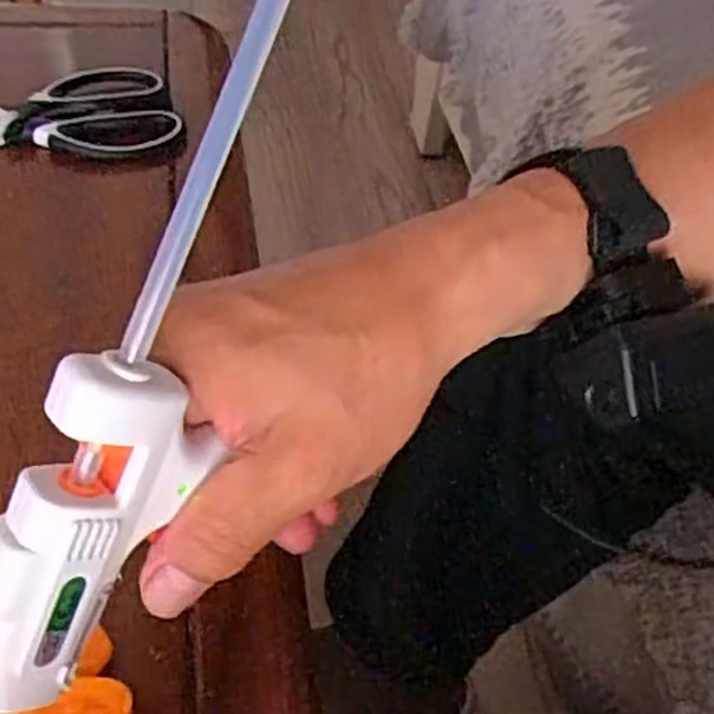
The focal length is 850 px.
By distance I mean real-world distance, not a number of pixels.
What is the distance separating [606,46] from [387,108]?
54.4 cm

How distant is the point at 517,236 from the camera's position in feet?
0.91

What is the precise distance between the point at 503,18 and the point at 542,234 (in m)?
0.61

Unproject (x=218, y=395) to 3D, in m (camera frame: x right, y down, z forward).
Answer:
(-0.041, 0.011, 0.248)

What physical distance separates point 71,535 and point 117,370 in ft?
0.16

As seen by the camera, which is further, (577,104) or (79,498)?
(577,104)

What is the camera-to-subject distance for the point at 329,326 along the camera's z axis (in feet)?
0.83

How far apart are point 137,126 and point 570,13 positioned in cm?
42.1

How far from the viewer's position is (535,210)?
0.28 m

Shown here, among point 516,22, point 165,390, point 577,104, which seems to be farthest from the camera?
point 516,22

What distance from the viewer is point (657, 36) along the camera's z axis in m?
0.70

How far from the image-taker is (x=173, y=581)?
0.839 ft

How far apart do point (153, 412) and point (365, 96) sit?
4.459 ft

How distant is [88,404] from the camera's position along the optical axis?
0.22 m

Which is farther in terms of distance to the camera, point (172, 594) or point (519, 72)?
point (519, 72)

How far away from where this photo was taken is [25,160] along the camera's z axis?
0.49 m

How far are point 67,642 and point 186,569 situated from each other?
0.132 feet

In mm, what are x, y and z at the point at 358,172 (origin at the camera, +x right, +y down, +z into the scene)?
(1, -260, 1211)

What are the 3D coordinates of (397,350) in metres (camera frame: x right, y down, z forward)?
(0.012, -0.002, 0.257)

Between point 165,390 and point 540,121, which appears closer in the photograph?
point 165,390

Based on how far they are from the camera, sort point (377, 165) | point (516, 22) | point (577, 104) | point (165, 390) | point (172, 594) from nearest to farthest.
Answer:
point (165, 390) < point (172, 594) < point (577, 104) < point (516, 22) < point (377, 165)

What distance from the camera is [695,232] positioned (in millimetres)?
312

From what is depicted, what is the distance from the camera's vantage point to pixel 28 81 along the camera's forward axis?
0.61m
